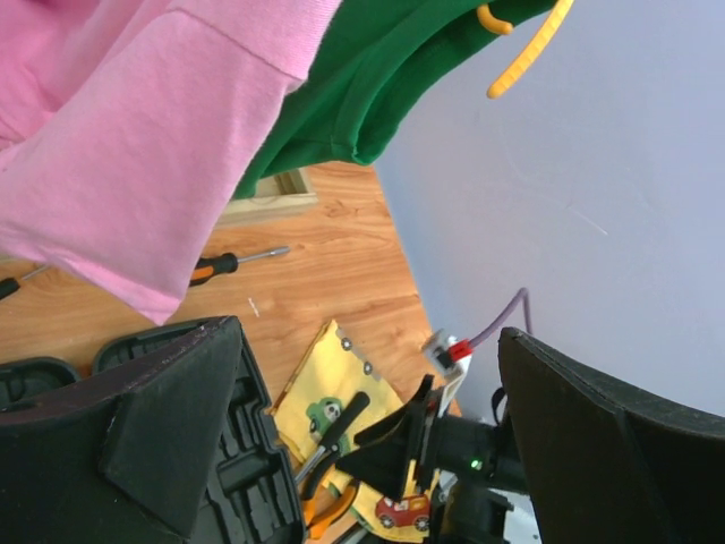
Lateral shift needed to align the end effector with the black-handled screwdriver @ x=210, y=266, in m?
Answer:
Left: 0.180 metres.
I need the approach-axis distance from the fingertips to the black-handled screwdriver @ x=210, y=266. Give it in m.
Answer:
0.234 metres.
